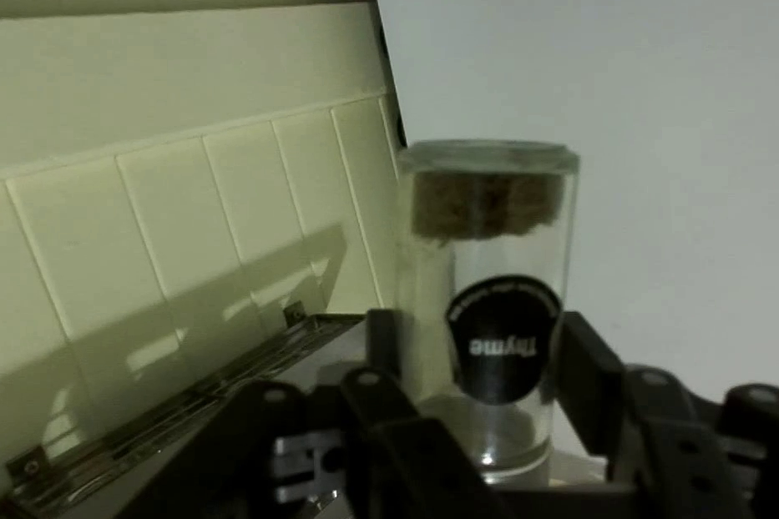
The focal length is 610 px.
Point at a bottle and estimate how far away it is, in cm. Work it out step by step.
Pixel: (500, 313)
Edges: (398, 309), (561, 311)
Size in pixels = sqrt((561 - 398)^2 + (311 - 309)^2) = 163 px
Physical size ≈ 3.8 cm
Depth = focal length * physical size / size in pixels = 610 * 3.8 / 163 = 14.2 cm
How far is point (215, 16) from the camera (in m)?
0.52
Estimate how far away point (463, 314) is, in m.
0.14
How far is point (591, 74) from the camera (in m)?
0.53
